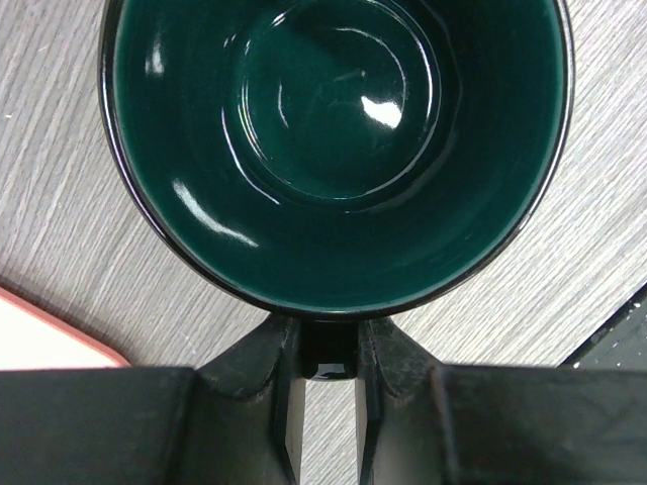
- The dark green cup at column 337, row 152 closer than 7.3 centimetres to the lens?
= no
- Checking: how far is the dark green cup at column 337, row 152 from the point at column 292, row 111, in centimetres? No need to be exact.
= 2
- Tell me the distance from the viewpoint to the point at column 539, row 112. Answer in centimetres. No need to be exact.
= 11
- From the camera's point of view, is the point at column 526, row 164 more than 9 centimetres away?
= yes
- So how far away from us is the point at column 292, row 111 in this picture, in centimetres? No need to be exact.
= 16
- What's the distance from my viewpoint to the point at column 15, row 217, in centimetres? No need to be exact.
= 21
